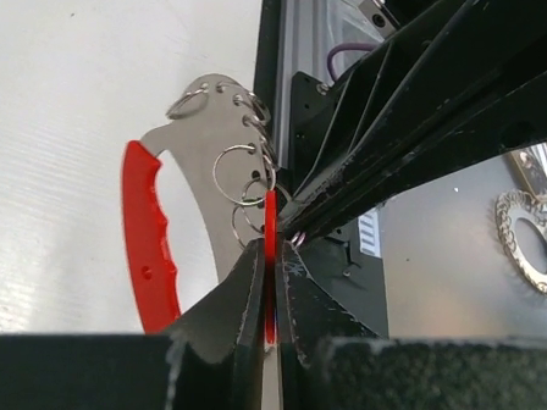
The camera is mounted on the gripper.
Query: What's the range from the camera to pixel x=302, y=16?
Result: 601 mm, roughly.
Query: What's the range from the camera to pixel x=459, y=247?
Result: 582 mm, roughly.
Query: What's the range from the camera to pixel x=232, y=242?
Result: 170 mm, roughly.
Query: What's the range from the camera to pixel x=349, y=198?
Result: 156 mm, roughly.
